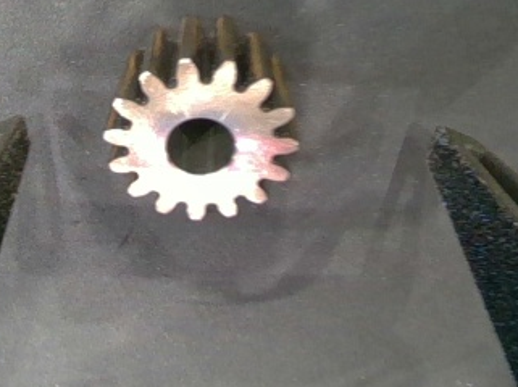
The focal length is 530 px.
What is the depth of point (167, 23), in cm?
12.4
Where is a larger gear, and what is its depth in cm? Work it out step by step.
Position in the image: (191, 100)
Edge pixels: (119, 146), (275, 131)
Apparent span = √((275 - 119)² + (146 - 131)²) = 157 px
Actual span ≈ 3.4 cm
Depth = focal length · actual span / apparent span = 530 · 3.4 / 157 = 11.5 cm
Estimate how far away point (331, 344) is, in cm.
19.3
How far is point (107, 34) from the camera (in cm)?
12.5
